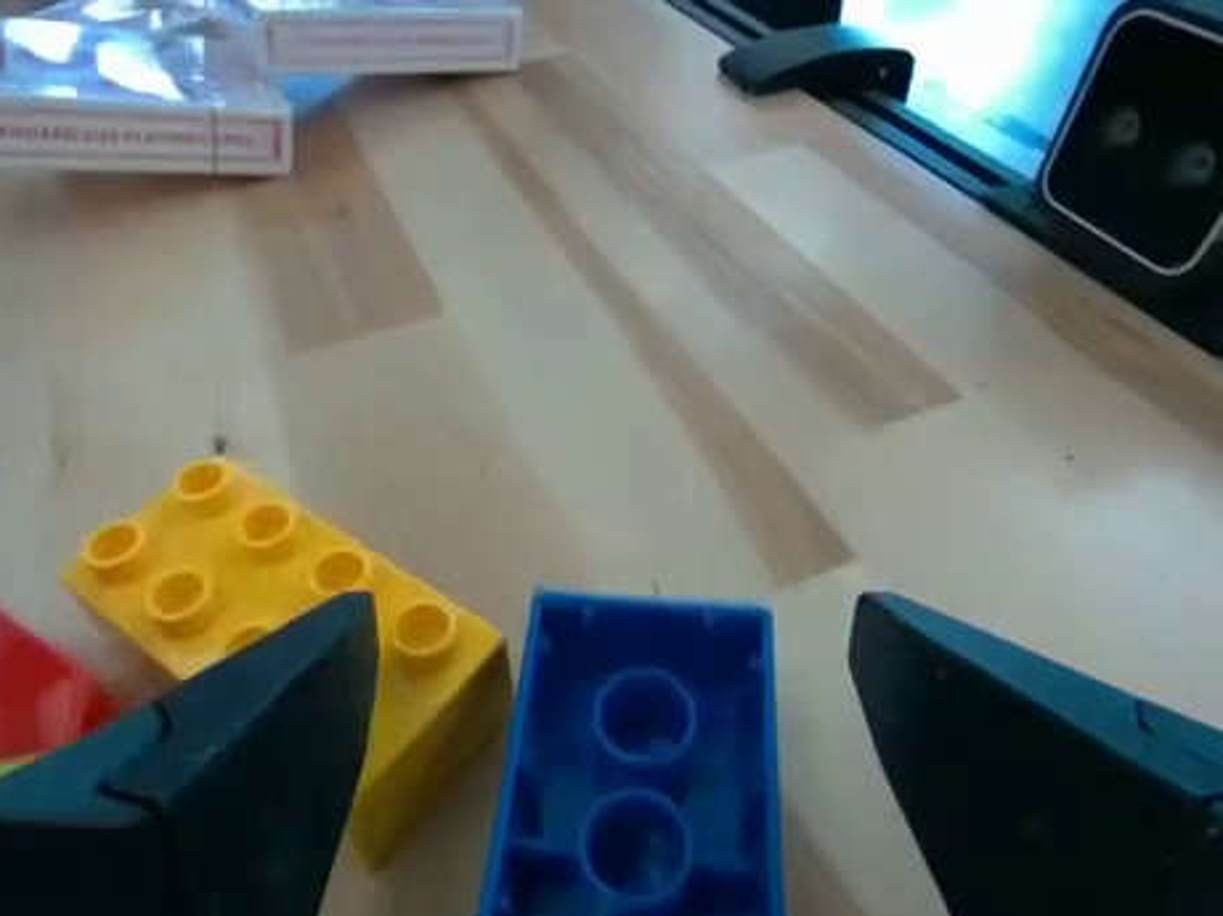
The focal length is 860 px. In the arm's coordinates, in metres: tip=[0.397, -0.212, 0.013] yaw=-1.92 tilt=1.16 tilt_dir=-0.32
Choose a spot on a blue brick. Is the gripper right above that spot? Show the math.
Blue brick: pixel (635, 835)
Going straight down, the gripper lands at: (629, 662)
Offset right in the image ≈ -0.001 m
Offset up in the image ≈ -0.022 m
Image right, in the arm's axes = (cos(yaw), sin(yaw)) = (cos(-1.92), sin(-1.92)) = (-0.342, -0.940)
Image up, in the arm's axes = (-sin(yaw), cos(yaw)) = (0.940, -0.342)
Move = offset right · image right + offset up · image up = -0.001 · (-0.342, -0.940) + (-0.022) · (0.940, -0.342) = (-0.020, 0.008) m
Target = tip + move = (0.397, -0.212) + (-0.020, 0.008) = (0.377, -0.204) m
Length of the move = √((-0.020)² + 0.008²) = 0.022 m
Lined up (within 0.02 m)? 0.022 ≥ 0.02, so no
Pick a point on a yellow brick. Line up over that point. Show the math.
Yellow brick: pixel (200, 572)
Going straight down, the gripper lands at: (629, 662)
Offset right in the image ≈ -0.059 m
Offset up in the image ≈ 0.012 m
Image right, in the arm's axes = (cos(yaw), sin(yaw)) = (cos(-1.92), sin(-1.92)) = (-0.342, -0.940)
Image up, in the arm's axes = (-sin(yaw), cos(yaw)) = (0.940, -0.342)
Move = offset right · image right + offset up · image up = -0.059 · (-0.342, -0.940) + 0.012 · (0.940, -0.342) = (0.031, 0.051) m
Target = tip + move = (0.397, -0.212) + (0.031, 0.051) = (0.428, -0.161) m
Length of the move = √(0.031² + 0.051²) = 0.060 m
Lined up already (within 0.02 m)? 0.060 ≥ 0.02, so no
